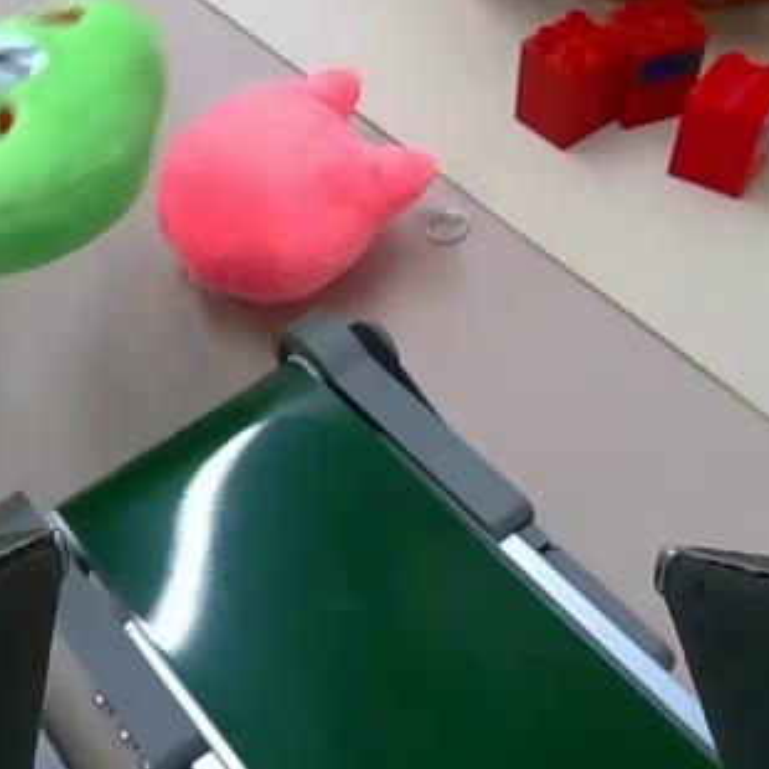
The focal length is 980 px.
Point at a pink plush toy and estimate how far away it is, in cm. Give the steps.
Location: (276, 194)
Endpoints: (187, 267), (349, 124)
Size in pixels = sqrt((349 - 187)^2 + (267 - 124)^2) = 216 px
Real size ≈ 7.8 cm
Distance from the camera = focal length * real size / size in pixels = 980 * 7.8 / 216 = 35.4 cm
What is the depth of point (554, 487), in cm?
32.2
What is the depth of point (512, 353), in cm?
35.2
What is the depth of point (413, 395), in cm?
25.8
